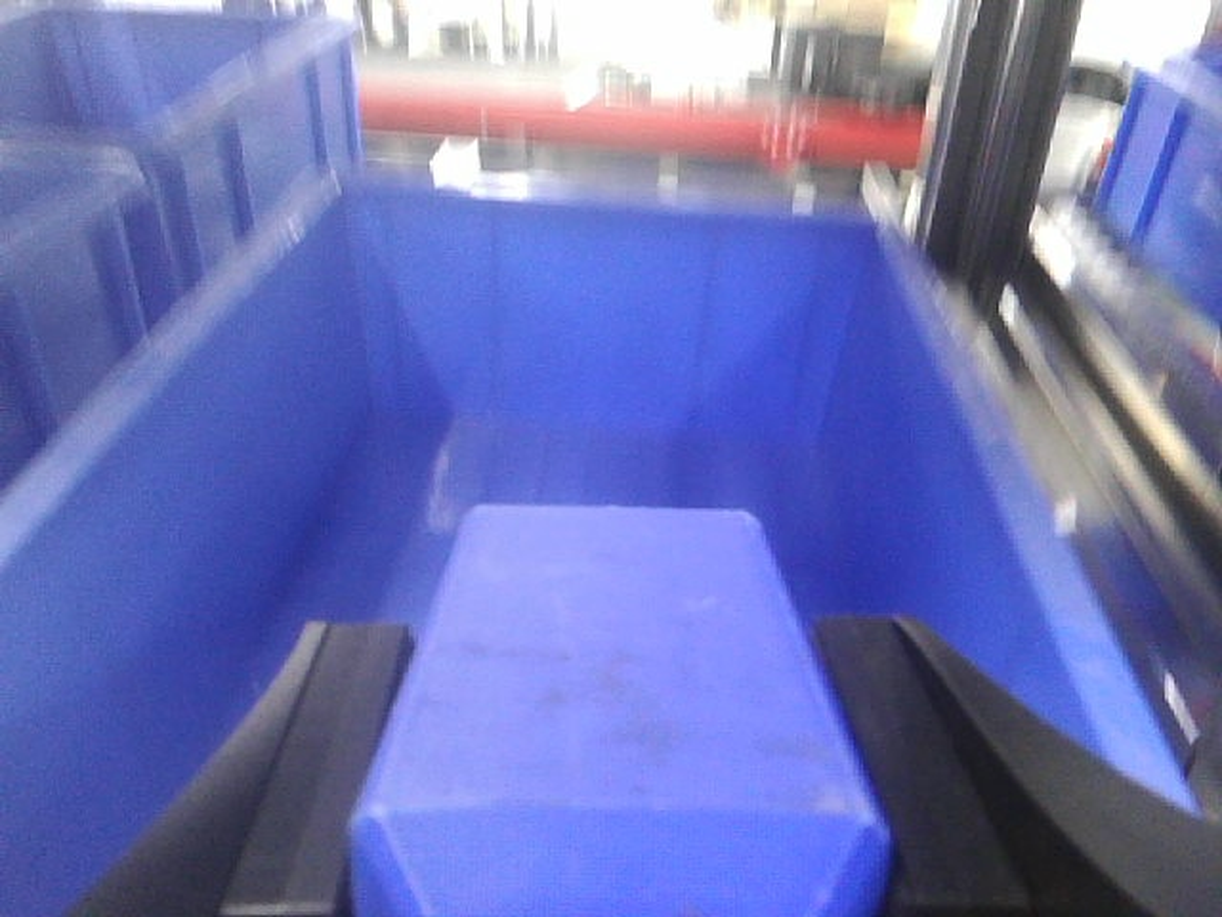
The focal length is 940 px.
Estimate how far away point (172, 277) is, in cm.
64.5
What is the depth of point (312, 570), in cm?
53.0
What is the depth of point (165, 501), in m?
0.386
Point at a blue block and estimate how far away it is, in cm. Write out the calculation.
Pixel: (611, 707)
Endpoints: (396, 711), (837, 711)
Span in the image = 837 − 396 = 441 px
Physical span ≈ 3.9 cm
Depth = focal length × physical span / span in the image = 940 × 3.9 / 441 = 8.3 cm
